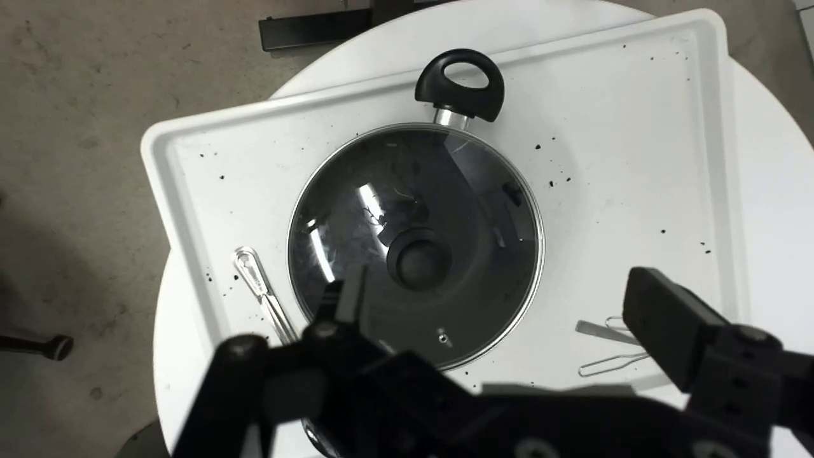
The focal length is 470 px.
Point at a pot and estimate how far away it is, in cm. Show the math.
Location: (416, 207)
Edges: (353, 139), (520, 318)
Size in the image = √((520 − 353)² + (318 − 139)²) = 245 px
Physical size ≈ 24.1 cm
Depth = focal length × physical size ÷ size in the image = 470 × 24.1 ÷ 245 = 46.2 cm
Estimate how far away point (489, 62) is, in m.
0.44
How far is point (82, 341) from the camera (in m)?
1.36
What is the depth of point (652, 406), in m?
0.09
